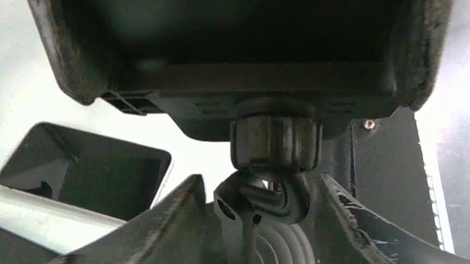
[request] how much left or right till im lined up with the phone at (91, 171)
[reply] Left 0.147 m
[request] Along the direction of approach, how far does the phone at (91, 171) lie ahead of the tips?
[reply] 0.115 m
